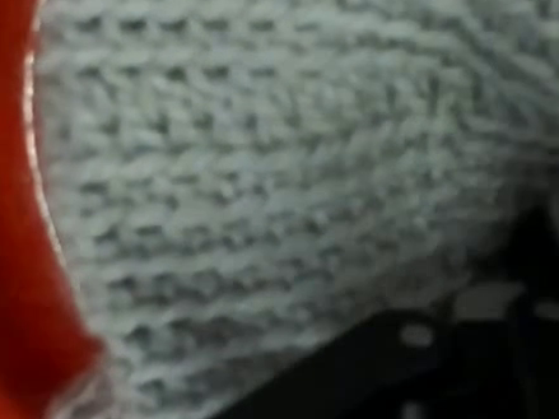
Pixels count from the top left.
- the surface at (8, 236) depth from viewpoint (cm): 18.1
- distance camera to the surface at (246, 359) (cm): 15.2
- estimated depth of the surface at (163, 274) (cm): 15.0
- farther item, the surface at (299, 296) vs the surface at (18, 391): surface at (18, 391)
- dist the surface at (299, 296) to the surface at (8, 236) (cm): 6.2
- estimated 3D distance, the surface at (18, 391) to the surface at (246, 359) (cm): 5.7
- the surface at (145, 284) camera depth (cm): 15.1
